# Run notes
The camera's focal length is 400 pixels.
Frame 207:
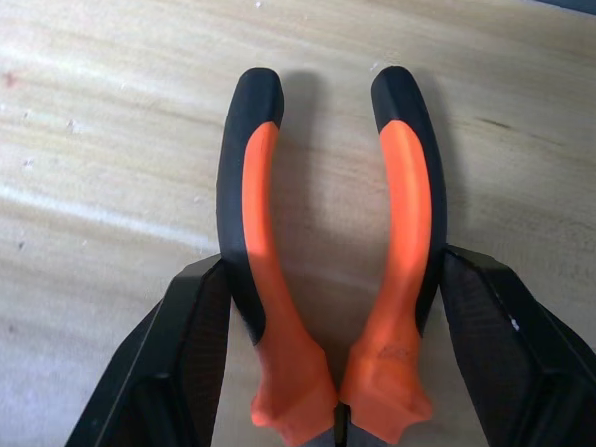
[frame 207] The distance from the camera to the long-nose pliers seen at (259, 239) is 90 mm.
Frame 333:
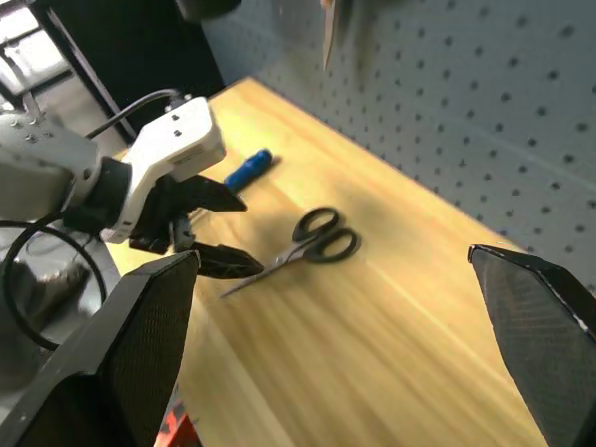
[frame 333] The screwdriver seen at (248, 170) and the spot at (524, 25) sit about 298 mm from each other.
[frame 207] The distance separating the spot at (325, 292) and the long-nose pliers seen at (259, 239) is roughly 28 mm.
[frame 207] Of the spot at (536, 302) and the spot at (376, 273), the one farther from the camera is the spot at (376, 273).
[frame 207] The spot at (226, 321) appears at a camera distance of 90 mm.
